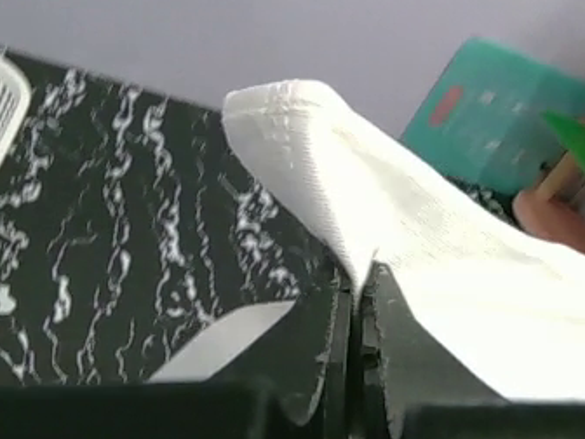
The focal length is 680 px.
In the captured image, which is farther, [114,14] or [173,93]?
[173,93]

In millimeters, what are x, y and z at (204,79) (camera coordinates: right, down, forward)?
(-124, -201, 981)

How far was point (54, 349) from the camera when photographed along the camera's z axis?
0.622 meters

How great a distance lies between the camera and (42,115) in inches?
33.19

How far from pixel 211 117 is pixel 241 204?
181 mm

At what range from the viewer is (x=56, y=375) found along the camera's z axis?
1.985 feet

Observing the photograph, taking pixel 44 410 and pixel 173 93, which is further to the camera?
pixel 173 93

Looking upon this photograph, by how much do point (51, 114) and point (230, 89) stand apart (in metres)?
0.258

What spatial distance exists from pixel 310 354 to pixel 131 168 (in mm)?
782

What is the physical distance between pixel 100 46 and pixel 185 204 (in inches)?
10.47

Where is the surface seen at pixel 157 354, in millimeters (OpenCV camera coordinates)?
(-125, 126, 662)

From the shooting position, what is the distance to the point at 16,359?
1.973ft

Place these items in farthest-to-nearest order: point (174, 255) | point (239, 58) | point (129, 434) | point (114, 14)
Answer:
1. point (239, 58)
2. point (114, 14)
3. point (174, 255)
4. point (129, 434)

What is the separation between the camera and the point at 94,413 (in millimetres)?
36

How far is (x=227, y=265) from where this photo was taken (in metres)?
0.787

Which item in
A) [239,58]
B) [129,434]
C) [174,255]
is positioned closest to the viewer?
[129,434]

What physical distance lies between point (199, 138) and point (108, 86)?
5.54 inches

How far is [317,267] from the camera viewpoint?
85.3 cm

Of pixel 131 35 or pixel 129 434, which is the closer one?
pixel 129 434

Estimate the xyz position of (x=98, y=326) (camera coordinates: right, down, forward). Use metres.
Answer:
(-0.178, 0.098, 0.658)

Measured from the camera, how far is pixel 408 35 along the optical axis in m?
0.973

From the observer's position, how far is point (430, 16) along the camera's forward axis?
0.954m

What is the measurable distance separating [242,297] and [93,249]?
0.536ft
